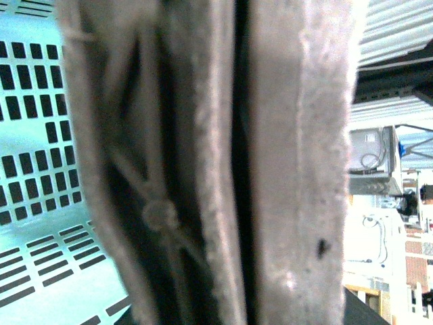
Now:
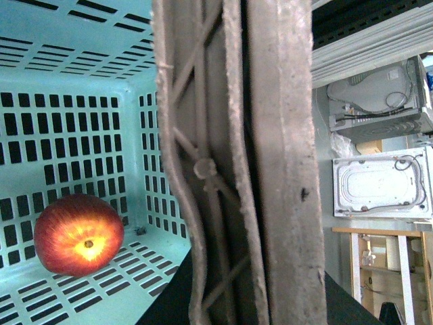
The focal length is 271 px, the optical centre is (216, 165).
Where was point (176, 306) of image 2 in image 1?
on the gripper
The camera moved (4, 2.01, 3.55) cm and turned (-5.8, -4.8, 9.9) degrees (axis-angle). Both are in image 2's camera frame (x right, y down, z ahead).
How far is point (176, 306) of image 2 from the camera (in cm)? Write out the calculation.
Same point in image 1: it moves with the camera, so can't triangulate
Depth by eye ≈ 5.8 cm
